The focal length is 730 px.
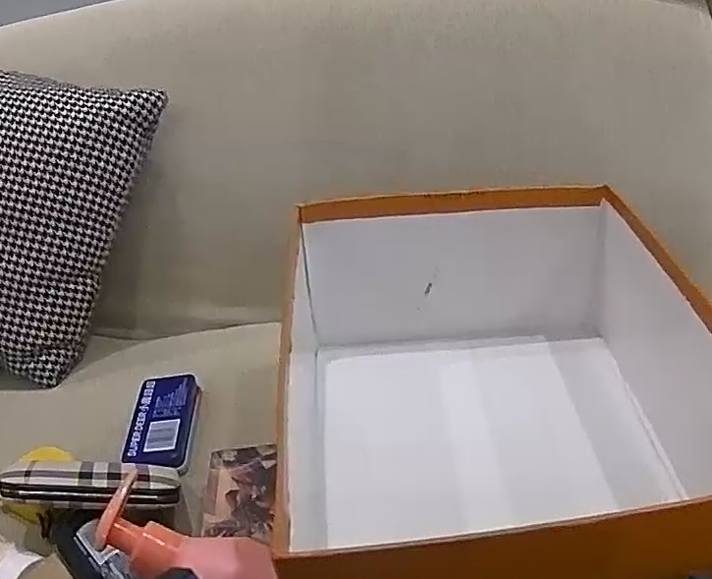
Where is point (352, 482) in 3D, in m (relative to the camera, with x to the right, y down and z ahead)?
(-0.003, 0.107, 0.400)

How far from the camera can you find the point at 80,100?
534mm

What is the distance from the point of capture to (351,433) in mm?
437

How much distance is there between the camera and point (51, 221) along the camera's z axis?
1.703 feet

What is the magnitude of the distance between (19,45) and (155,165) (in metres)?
0.200

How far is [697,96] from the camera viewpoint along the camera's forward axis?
51.8cm

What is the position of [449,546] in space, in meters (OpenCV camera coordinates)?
(0.028, 0.080, 0.217)

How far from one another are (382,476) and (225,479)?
3.49 inches

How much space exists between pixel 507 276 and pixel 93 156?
0.317 metres

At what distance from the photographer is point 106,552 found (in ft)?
1.087

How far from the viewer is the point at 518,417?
1.413 ft

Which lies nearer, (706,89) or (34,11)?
(706,89)

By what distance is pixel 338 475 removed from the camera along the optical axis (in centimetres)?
40.6

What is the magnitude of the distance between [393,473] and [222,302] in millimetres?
249

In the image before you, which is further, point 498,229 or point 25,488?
point 498,229

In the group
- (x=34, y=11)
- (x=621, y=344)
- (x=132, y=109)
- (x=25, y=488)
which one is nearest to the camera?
(x=25, y=488)

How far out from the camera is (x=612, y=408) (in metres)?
0.425
